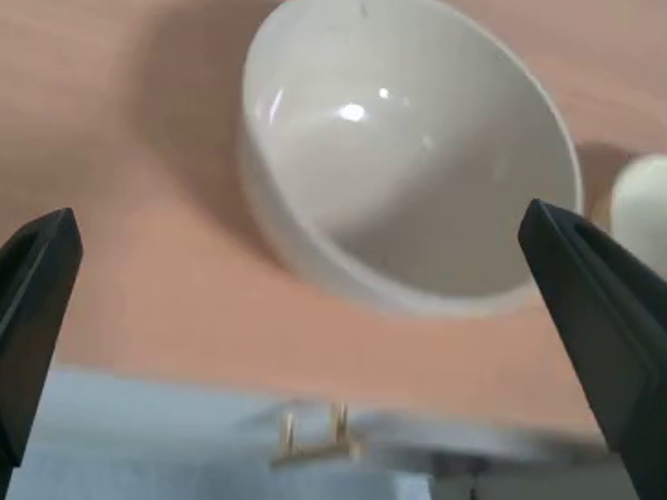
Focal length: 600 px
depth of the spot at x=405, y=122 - 0.289 m
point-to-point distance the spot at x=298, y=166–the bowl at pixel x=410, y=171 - 0.056 m
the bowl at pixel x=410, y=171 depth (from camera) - 0.293 m
